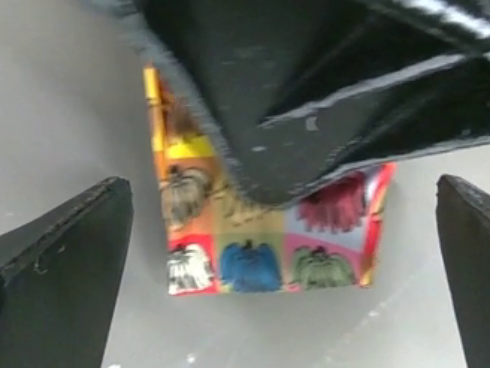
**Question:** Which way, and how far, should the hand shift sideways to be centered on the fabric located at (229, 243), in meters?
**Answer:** left: 0.012

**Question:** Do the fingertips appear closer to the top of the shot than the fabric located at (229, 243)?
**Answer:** yes

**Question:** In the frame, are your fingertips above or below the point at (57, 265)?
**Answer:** above

